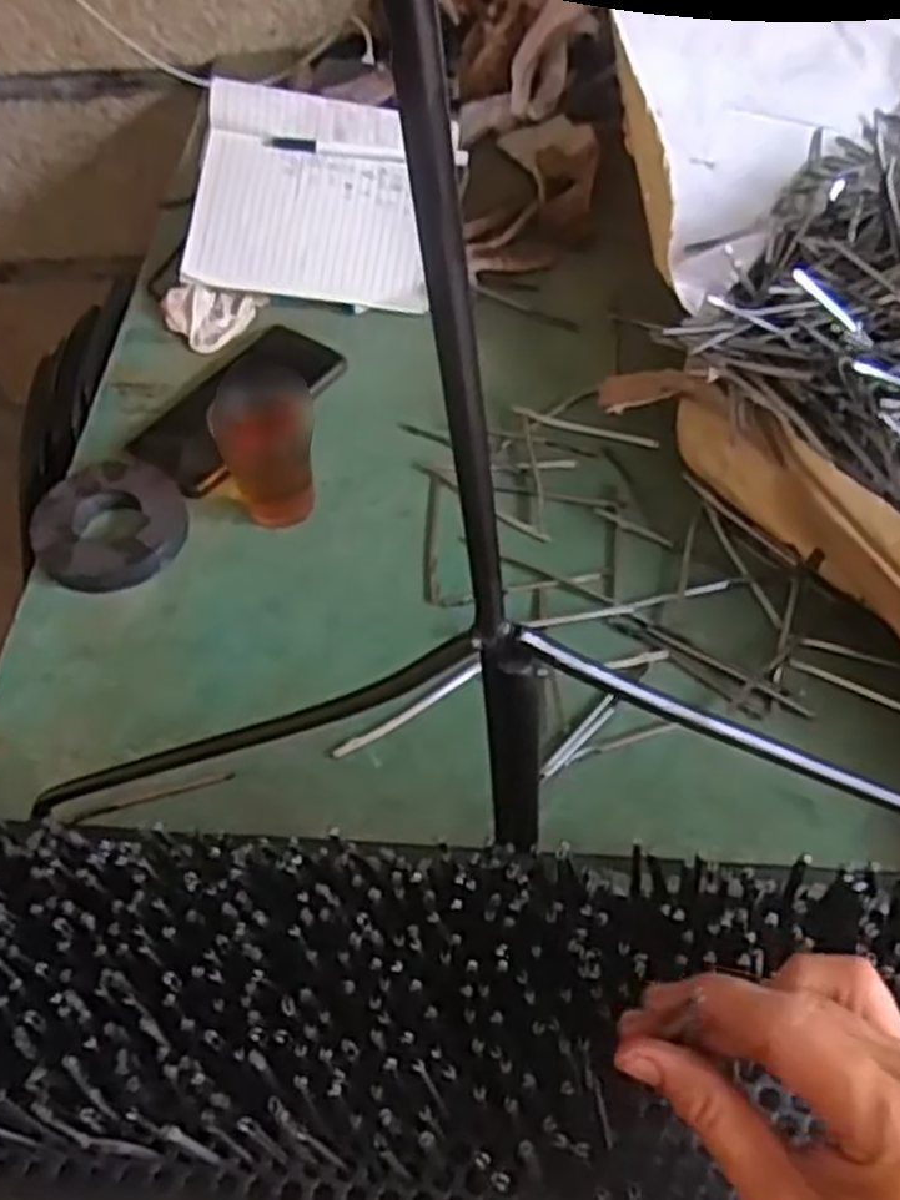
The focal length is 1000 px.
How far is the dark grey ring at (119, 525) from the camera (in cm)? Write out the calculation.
Edge pixels: (29, 523), (190, 523)
Actual size ≈ 10.3 cm
Size in pixels = 190 − 29 = 161 px
Distance = focal length × actual size / size in pixels = 1000 × 10.3 / 161 = 64.0 cm
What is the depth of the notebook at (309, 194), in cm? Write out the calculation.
Edge pixels: (179, 264), (428, 307)
Actual size ≈ 20.1 cm
Size in pixels = √((428 − 179)² + (307 − 264)²) = 253 px
Distance = focal length × actual size / size in pixels = 1000 × 20.1 / 253 = 79.4 cm
